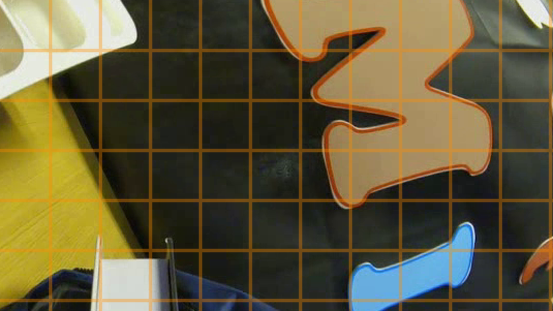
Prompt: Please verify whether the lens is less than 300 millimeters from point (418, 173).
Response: No

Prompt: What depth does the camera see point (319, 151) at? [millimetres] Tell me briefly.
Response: 425 millimeters, roughly.

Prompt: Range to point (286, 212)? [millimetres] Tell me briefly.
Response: Somewhere near 445 millimeters.

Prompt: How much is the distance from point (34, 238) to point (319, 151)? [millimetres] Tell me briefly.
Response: Close to 356 millimeters.

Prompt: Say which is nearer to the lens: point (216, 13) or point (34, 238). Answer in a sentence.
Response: That would be point (34, 238).

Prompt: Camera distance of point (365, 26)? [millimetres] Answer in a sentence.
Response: I'd say 356 millimeters.

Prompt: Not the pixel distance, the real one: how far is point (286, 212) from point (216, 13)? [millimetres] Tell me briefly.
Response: Approximately 295 millimeters.

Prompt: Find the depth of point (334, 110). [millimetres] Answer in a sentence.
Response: Its depth is about 404 millimeters.

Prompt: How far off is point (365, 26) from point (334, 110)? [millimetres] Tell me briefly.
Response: Close to 126 millimeters.

